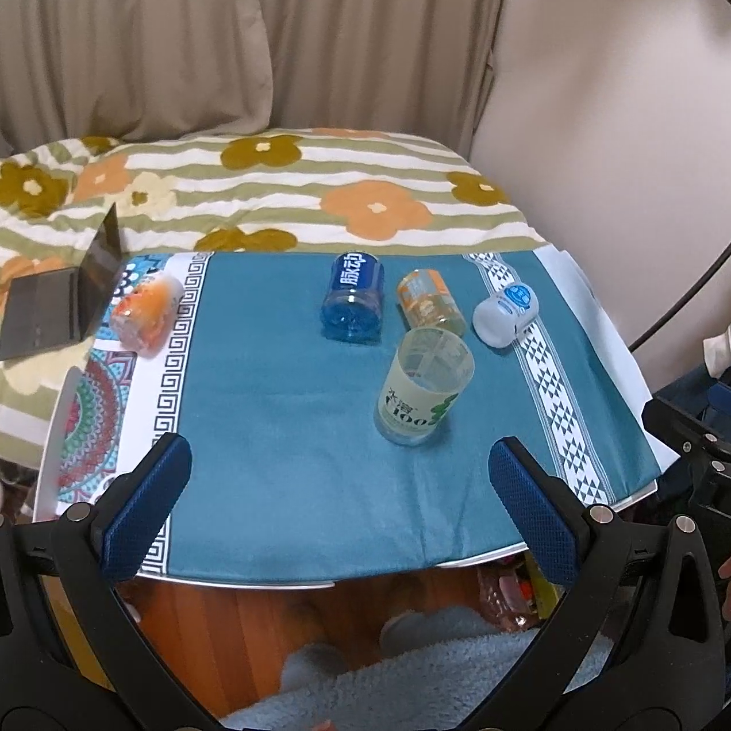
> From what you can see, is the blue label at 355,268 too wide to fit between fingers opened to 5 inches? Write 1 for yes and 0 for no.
0
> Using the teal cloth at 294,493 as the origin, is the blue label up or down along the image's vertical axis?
up
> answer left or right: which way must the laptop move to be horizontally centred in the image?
right
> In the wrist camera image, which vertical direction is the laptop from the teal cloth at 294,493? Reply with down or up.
up
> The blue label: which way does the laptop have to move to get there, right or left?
right
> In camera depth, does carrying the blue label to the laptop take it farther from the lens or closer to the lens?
farther
